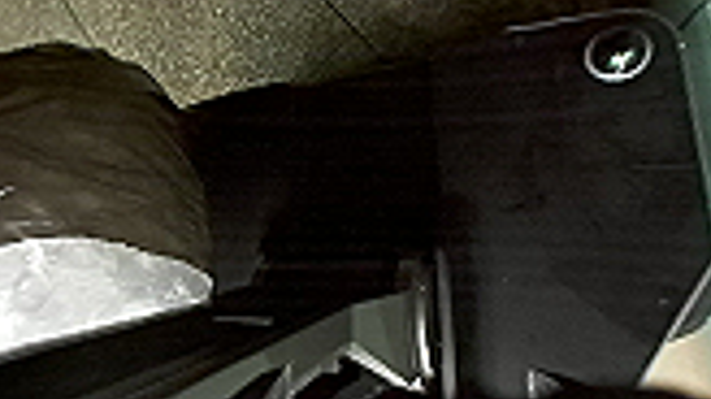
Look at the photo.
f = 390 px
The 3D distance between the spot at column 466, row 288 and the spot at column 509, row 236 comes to 0.067m.
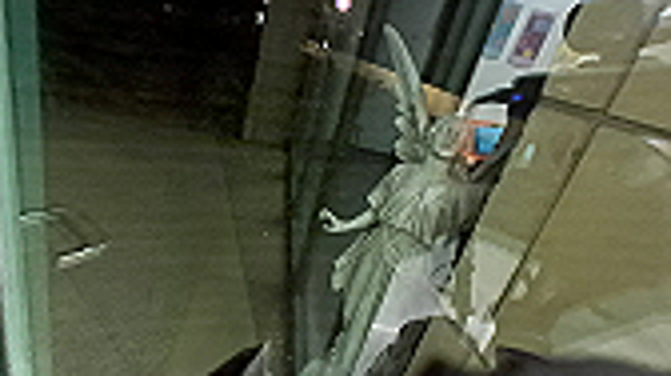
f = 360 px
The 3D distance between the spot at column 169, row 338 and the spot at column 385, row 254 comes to 1.156m.
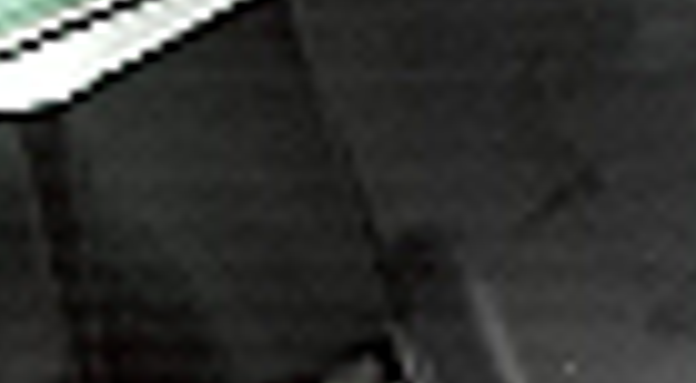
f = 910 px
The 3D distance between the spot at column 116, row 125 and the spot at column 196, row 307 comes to 0.130m.
